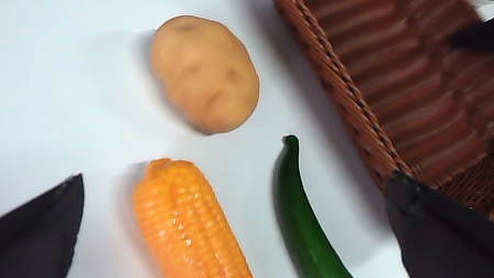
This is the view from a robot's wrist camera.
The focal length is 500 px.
from the fingertips, is the corn under 30cm away
Write 1 for yes and 0 for no.
1
how much further forward from the gripper tips to the basket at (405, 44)
Approx. 37.8cm
to reach the basket do the jaws go right? Write 1 for yes and 0 for no.
1
